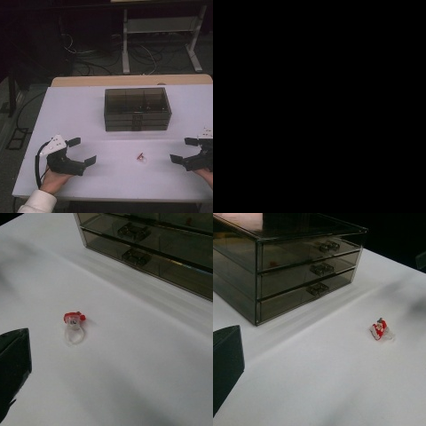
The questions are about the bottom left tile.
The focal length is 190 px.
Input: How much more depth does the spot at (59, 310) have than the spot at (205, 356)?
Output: about 3.2 inches
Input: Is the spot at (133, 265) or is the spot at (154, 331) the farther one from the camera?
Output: the spot at (133, 265)
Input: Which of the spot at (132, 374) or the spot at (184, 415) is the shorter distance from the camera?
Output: the spot at (184, 415)
